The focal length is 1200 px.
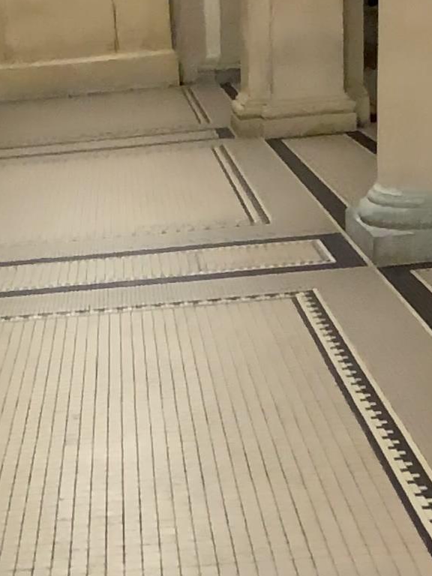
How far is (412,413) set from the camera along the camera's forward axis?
3.63 meters

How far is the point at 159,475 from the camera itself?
10.8 feet

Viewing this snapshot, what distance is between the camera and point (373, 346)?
4.30 metres

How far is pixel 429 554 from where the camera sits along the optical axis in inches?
109

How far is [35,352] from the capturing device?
4.46 metres

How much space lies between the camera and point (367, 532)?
2.89 m
